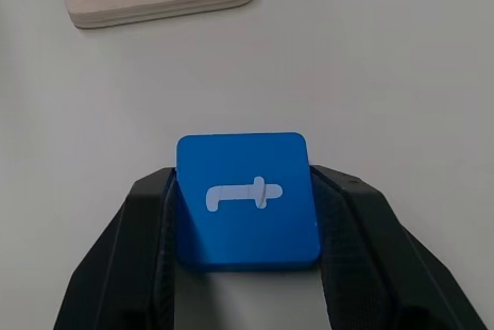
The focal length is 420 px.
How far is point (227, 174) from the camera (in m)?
0.094
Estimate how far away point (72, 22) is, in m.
0.137
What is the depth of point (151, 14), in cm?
13.5
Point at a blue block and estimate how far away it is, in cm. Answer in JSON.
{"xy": [247, 216], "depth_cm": 9.0}
